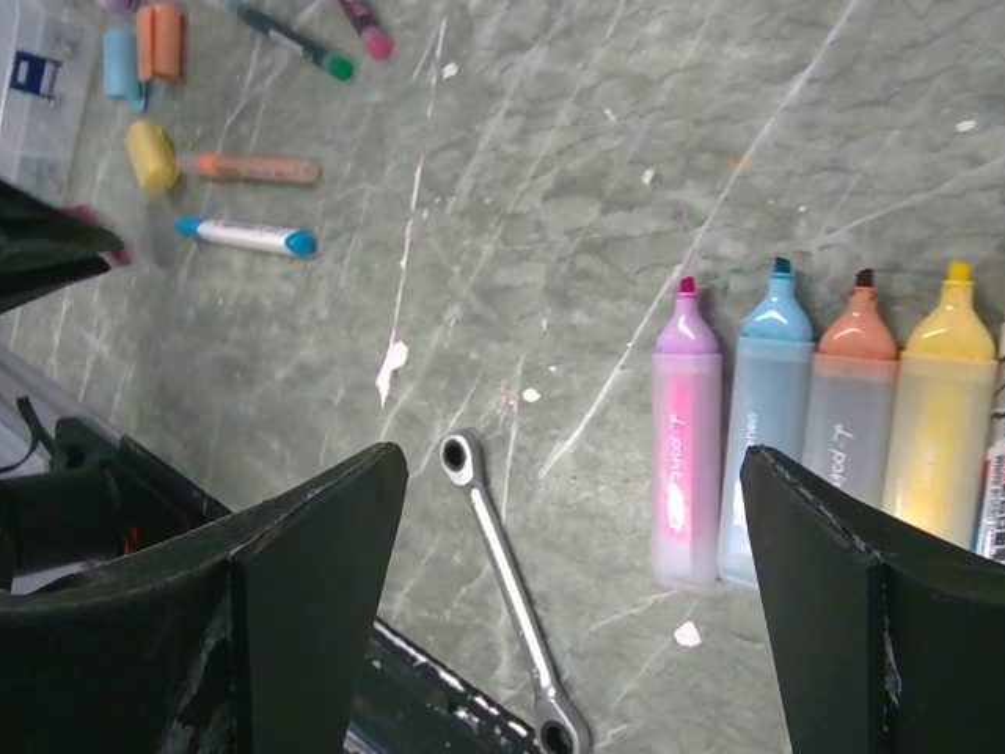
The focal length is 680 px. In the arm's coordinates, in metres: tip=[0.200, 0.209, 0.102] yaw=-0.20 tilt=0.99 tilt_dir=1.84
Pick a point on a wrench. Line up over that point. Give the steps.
Wrench: pixel (562, 713)
Where the gripper would land: (733, 425)
Offset right in the picture ≈ -0.070 m
Offset up in the picture ≈ -0.116 m
Picture right, in the arm's axes = (cos(yaw), sin(yaw)) = (cos(-0.20), sin(-0.20)) = (0.980, -0.199)
Picture up, in the arm's axes = (-sin(yaw), cos(yaw)) = (0.199, 0.980)
Move = offset right × picture right + offset up × picture up = -0.070 × (0.980, -0.199) + (-0.116) × (0.199, 0.980) = (-0.092, -0.100) m
Goal = tip + move = (0.200, 0.209) + (-0.092, -0.100) = (0.108, 0.109) m
Distance to move = √((-0.092)² + (-0.100)²) = 0.136 m
Lined up before moving (within 0.02 m)? 0.136 ≥ 0.02, so no
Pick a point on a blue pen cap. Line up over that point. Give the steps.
Blue pen cap: pixel (124, 90)
Where the gripper would land: (733, 425)
Offset right in the picture ≈ -0.392 m
Offset up in the picture ≈ 0.187 m
Picture right, in the arm's axes = (cos(yaw), sin(yaw)) = (cos(-0.20), sin(-0.20)) = (0.980, -0.199)
Picture up, in the arm's axes = (-sin(yaw), cos(yaw)) = (0.199, 0.980)
Move = offset right × picture right + offset up × picture up = -0.392 × (0.980, -0.199) + 0.187 × (0.199, 0.980) = (-0.347, 0.261) m
Goal = tip + move = (0.200, 0.209) + (-0.347, 0.261) = (-0.147, 0.470) m
Distance to move = √((-0.347)² + 0.261²) = 0.434 m
Lined up before moving (within 0.02 m)? 0.434 ≥ 0.02, so no
